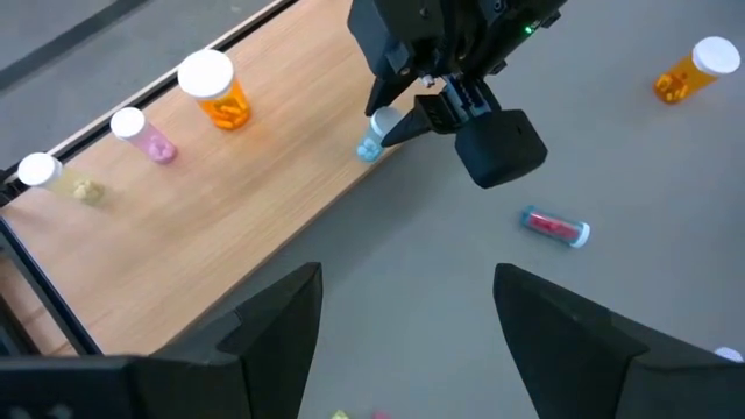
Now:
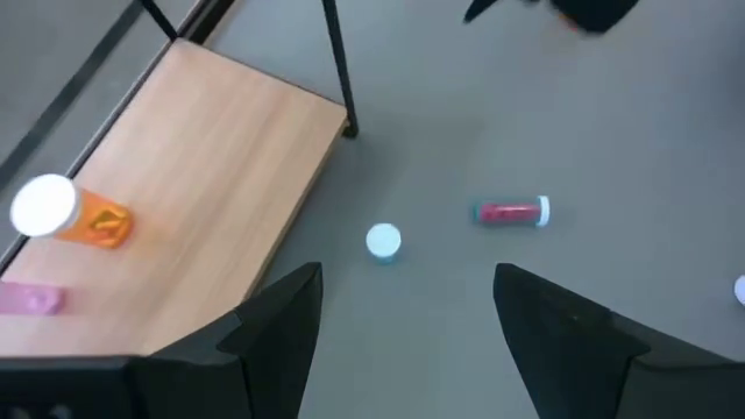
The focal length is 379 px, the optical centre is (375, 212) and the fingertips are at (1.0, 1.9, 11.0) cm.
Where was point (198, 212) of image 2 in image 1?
[305, 128]
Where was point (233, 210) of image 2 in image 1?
[333, 137]
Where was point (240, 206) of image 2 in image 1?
[340, 136]
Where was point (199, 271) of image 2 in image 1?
[290, 176]
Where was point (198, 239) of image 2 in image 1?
[298, 150]
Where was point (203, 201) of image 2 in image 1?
[311, 121]
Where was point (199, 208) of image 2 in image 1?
[306, 126]
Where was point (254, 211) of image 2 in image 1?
[350, 145]
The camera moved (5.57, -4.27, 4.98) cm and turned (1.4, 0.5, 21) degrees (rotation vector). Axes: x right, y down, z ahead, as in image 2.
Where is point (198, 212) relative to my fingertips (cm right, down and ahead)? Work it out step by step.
In image 1: (305, 128)
Lens distortion: small
With the camera's turn undone = (305, 128) rotated by (-1.4, -0.5, -21) degrees = (278, 168)
Shift in x = 278 − 198 = 80 px
Pixels from centre = 278 − 375 = -97 px
Depth = (focal length × move right − pixels from centre × move ahead) ÷ shift = (379 × 5.57 − (-97) × 4.98) ÷ 80 = (2111.03 − (-483.06)) ÷ 80 = 2594.09 ÷ 80 = 32.4 cm
Right of the camera ≈ -15.3 cm
Down from the camera ≈ 0.0 cm
From the fingertips = (right, down, depth) − fingertips = (-15.3, 0.0, 32.4) − (1.0, 1.9, 11.0) = (-16.3, -1.9, 21.4) cm
Is that point where the fingertips would close? no
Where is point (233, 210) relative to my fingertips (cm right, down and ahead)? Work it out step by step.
In image 1: (333, 137)
Lens distortion: small
With the camera's turn undone = (333, 137) rotated by (-1.4, -0.5, -21) degrees = (308, 167)
Shift in x = 308 − 233 = 75 px
Pixels from centre = 308 − 375 = -67 px
Depth = (focal length × move right − pixels from centre × move ahead) ÷ shift = (379 × 5.57 − (-67) × 4.98) ÷ 75 = (2111.03 − (-333.66)) ÷ 75 = 2444.69 ÷ 75 = 32.6 cm
Right of the camera = (x − centre x) × depth ÷ focal length = (233 − 375) × 32.6 ÷ 379 = -12.2 cm
Down from the camera = (y − centre y) × depth ÷ focal length = (210 − 212) × 32.6 ÷ 379 = -0.2 cm
From the fingertips = (right, down, depth) − fingertips = (-12.2, -0.2, 32.6) − (1.0, 1.9, 11.0) = (-13.2, -2.1, 21.6) cm
Is that point where the fingertips would close? no
